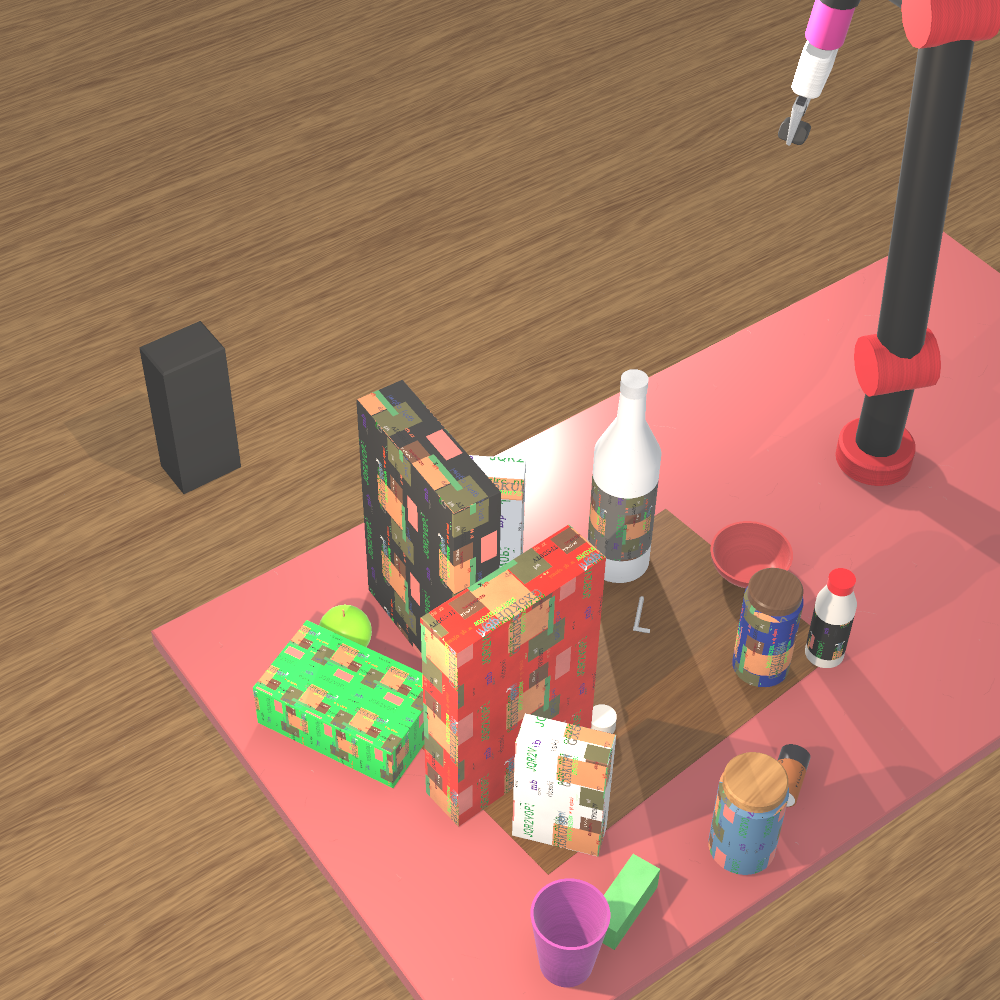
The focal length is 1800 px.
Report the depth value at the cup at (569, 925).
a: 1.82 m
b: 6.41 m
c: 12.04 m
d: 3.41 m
a: 1.82 m
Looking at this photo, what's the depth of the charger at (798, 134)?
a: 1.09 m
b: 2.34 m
b: 2.34 m
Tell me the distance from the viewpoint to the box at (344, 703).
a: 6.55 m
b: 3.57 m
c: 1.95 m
c: 1.95 m
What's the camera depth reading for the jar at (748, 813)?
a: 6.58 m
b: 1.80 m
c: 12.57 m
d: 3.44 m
b: 1.80 m
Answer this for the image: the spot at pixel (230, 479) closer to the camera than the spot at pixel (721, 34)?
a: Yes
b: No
a: Yes
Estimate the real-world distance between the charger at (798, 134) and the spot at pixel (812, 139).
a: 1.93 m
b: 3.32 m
a: 1.93 m
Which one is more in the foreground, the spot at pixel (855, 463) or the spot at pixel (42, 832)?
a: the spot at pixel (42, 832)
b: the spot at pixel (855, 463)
b: the spot at pixel (855, 463)
